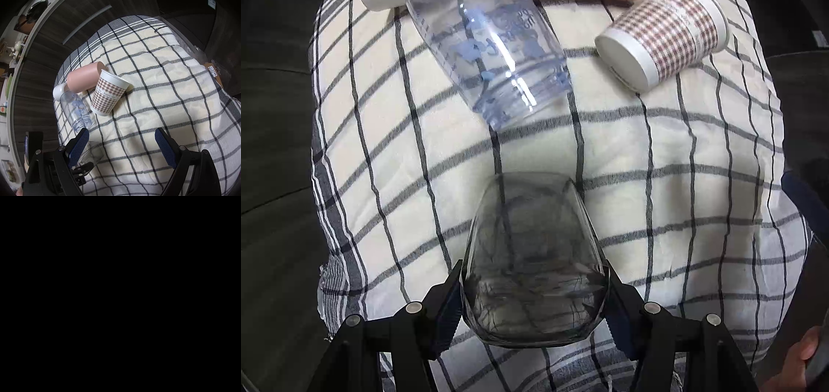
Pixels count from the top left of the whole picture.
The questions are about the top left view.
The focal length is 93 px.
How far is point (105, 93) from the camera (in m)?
0.185
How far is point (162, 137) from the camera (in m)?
0.090
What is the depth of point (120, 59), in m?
0.246
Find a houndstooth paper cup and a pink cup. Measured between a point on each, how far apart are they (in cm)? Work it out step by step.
Houndstooth paper cup: at (108, 93), depth: about 18.5 cm
Pink cup: at (84, 78), depth: about 22.2 cm
Difference across the image: about 8.3 cm
Depth difference = 22.2 - 18.5 = 3.7 cm
Total distance = sqrt(difference across the image^2 + depth difference^2) = sqrt(8.3^2 + 3.7^2) = 9.1 cm
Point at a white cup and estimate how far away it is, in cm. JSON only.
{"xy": [59, 92], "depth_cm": 26.9}
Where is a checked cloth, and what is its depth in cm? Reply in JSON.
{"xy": [165, 98], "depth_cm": 18.5}
